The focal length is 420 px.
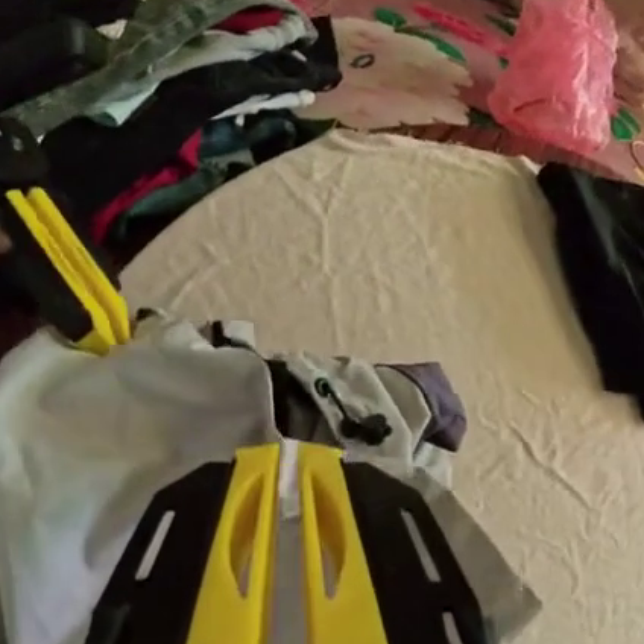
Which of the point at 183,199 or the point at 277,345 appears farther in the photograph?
the point at 183,199

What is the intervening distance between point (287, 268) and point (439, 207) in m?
0.200

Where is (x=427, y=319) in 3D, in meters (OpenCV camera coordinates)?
(0.099, -0.005, 0.400)

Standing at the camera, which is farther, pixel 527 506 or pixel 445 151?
pixel 445 151

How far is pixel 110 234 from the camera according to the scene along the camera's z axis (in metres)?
0.446

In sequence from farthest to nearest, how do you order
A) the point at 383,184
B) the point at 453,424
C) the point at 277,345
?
the point at 383,184, the point at 277,345, the point at 453,424

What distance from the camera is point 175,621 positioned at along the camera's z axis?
5.6 cm

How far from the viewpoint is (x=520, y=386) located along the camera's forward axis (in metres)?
0.379

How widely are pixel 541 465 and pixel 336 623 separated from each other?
0.351 m

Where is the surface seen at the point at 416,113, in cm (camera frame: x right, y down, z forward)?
(17.9, -40.1, 77.4)

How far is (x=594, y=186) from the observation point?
513 millimetres

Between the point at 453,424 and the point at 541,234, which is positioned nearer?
the point at 453,424

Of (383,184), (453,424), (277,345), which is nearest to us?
(453,424)

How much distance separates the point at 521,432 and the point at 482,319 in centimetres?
11.6

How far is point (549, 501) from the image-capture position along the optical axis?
0.324 meters

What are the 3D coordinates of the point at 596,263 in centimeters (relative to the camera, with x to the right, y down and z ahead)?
(30.6, -8.4, 43.6)

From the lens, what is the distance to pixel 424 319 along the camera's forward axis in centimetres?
39.9

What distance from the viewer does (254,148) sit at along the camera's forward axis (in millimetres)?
561

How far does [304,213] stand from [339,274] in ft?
0.277

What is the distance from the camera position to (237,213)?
439 millimetres

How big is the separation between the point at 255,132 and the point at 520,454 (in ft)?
1.619

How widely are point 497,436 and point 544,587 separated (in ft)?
0.452

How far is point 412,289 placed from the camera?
416mm
